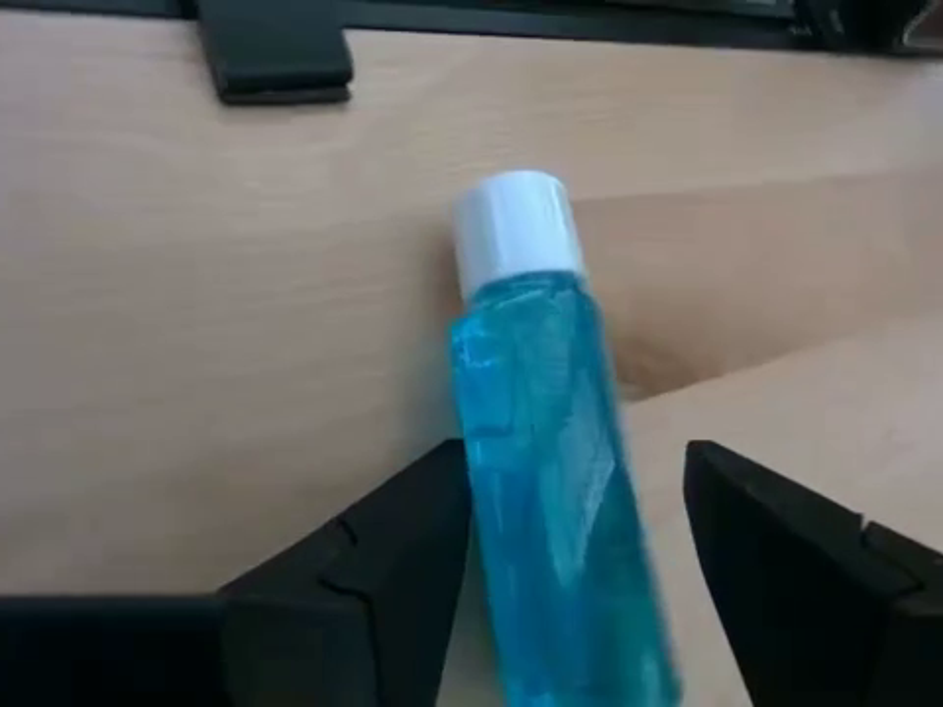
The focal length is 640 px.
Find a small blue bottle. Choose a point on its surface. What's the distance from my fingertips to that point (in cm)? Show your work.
Where the fingertips would meet: pixel (576, 465), depth ~ 10.9 cm
Small blue bottle: pixel (574, 599), depth ~ 8.9 cm
Forward = object depth - fingertip depth = 8.9 - 10.9 = -2.0 cm
Right of the fingertips ~ -0.2 cm
Down from the fingertips ~ 1.5 cm
Straight-line distance = sqrt(forward**2 + right**2 + down**2) = sqrt((-2.0)**2 + (-0.2)**2 + 1.5**2) = 2.5 cm
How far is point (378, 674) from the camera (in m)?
0.061
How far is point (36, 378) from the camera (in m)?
0.084
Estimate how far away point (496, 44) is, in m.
0.132
